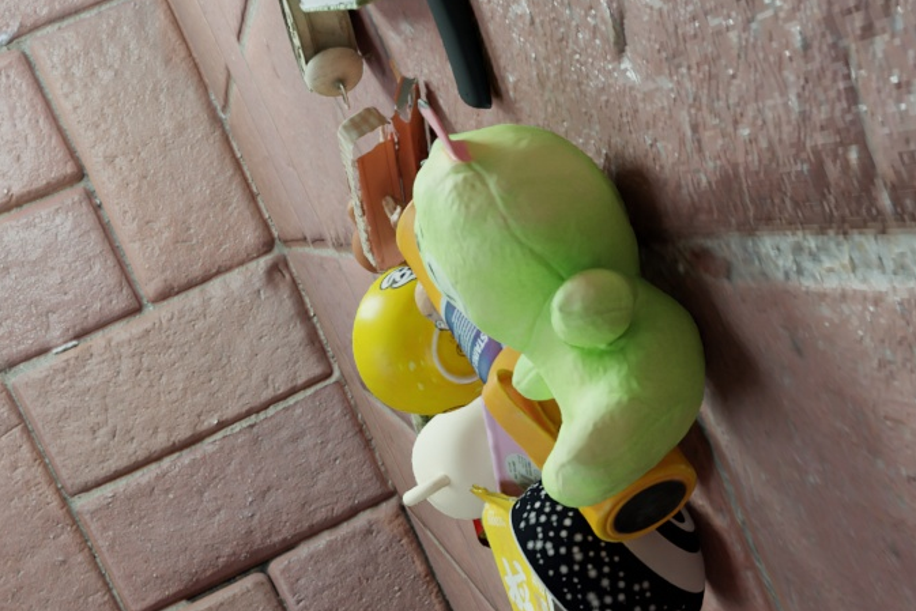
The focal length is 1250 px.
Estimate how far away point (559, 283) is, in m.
0.523
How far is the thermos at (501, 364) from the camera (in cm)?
70.0
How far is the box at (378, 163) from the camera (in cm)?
91.3
